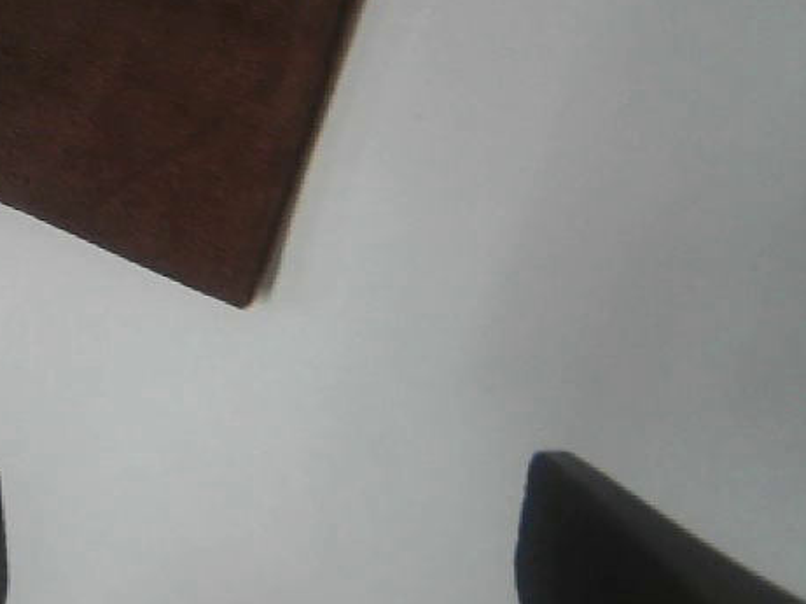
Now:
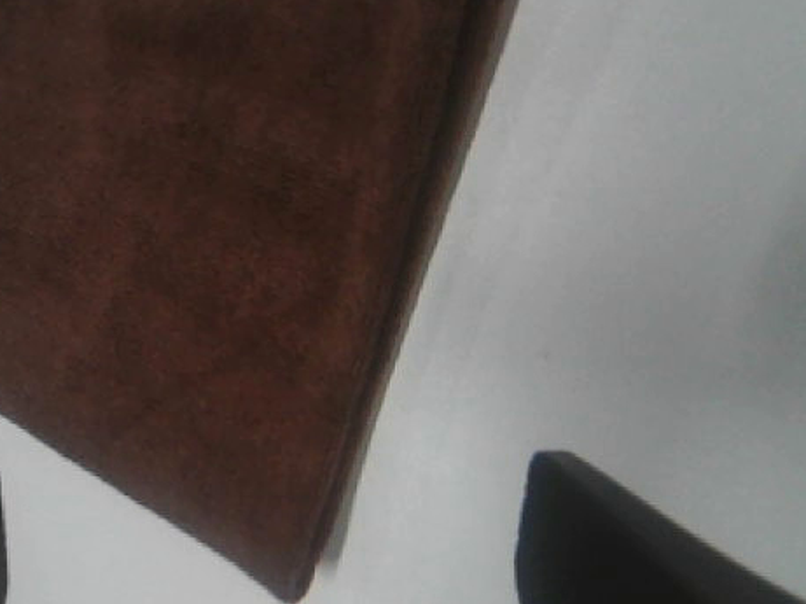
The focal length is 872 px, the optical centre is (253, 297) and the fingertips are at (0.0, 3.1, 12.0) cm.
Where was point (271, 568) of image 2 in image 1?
[228, 280]
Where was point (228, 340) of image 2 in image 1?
[197, 120]
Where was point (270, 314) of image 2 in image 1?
[231, 98]
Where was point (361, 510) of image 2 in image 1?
[293, 241]
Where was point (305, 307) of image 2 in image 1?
[258, 90]
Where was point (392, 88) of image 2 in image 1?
out of view
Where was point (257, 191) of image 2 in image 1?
[224, 7]
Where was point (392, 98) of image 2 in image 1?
out of view
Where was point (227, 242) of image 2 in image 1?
[199, 46]
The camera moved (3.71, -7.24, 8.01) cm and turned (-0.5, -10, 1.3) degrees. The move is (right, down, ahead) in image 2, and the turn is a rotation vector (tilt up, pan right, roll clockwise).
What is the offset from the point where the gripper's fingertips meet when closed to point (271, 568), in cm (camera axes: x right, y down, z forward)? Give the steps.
Match in image 1: (228, 280)
Lens distortion: small
With the camera's turn undone = (228, 280) rotated by (0.5, 10, -1.3) degrees = (381, 271)
Disparity in y = 271 - 568 = -297 px
Pixels from centre = 271 - 297 = -26 px
Depth = (focal length · move down - pixels from centre · move ahead) / disparity = (872 · (-7.24) - (-26) · 8.01) / (-297) = (-6313.28 - (-208.26)) / (-297) = -6105.02 / (-297) = 20.6 cm
Right of the camera = (x - centre x) · depth / focal length = (271 - 253) · 20.6 / 872 = 0.4 cm
Down from the camera = (y - centre y) · depth / focal length = (568 - 297) · 20.6 / 872 = 6.4 cm
Offset = (right, down, depth) - fingertips = (0.4, 6.4, 20.6) - (0.0, 3.1, 12.0) = (0.4, 3.3, 8.6) cm
Would closing now pinch that exact spot? no
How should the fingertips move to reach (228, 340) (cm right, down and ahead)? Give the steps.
Match in image 1: (197, 120)
Lens distortion: small
With the camera's turn undone = (197, 120) rotated by (0.5, 10, -1.3) degrees = (346, 111)
Disparity in y = 111 - 340 = -229 px
Pixels from centre = 111 - 297 = -186 px
Depth = (focal length · move down - pixels from centre · move ahead) / disparity = (872 · (-7.24) - (-186) · 8.01) / (-229) = (-6313.28 - (-1489.86)) / (-229) = -4823.42 / (-229) = 21.1 cm
Right of the camera = (x - centre x) · depth / focal length = (228 - 253) · 21.1 / 872 = -0.6 cm
Down from the camera = (y - centre y) · depth / focal length = (340 - 297) · 21.1 / 872 = 1.0 cm
Offset = (right, down, depth) - fingertips = (-0.6, 1.0, 21.1) - (0.0, 3.1, 12.0) = (-0.6, -2.1, 9.1) cm
Would closing now pinch that exact spot? no
